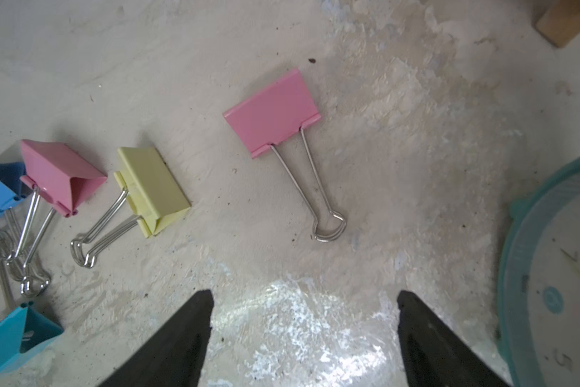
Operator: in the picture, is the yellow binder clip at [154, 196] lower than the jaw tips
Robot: No.
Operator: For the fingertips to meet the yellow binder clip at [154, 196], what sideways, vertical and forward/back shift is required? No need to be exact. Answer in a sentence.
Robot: It's 96 millimetres to the left, 6 millimetres up and 66 millimetres forward.
